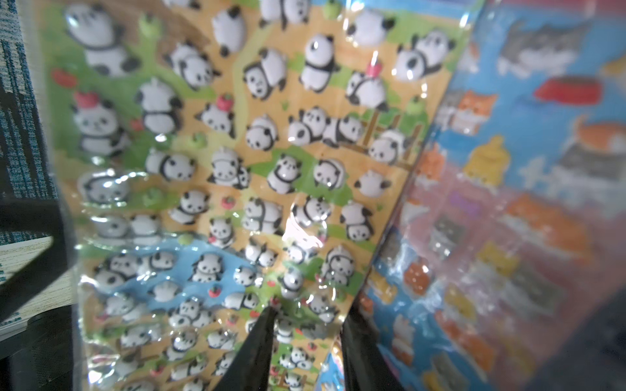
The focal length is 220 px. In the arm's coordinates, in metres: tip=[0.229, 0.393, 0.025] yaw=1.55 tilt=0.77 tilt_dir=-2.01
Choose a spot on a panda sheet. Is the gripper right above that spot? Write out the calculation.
Panda sheet: at (237, 152)
Spot straight below the gripper: (310, 319)
Gap right in the image ≈ -0.007 m
Gap up in the image ≈ 0.066 m
Image right, in the arm's axes = (cos(yaw), sin(yaw)) = (cos(1.55), sin(1.55)) = (0.021, 1.000)
Image up, in the arm's axes = (-sin(yaw), cos(yaw)) = (-1.000, 0.021)
Move = gap right × image right + gap up × image up = -0.007 × (0.021, 1.000) + 0.066 × (-1.000, 0.021) = (-0.066, -0.006) m
New position = tip + move = (0.229, 0.393) + (-0.066, -0.006) = (0.163, 0.387) m
Length of the move = √((-0.066)² + (-0.006)²) = 0.066 m
Lined up (within 0.02 m)? 0.066 ≥ 0.02, so no
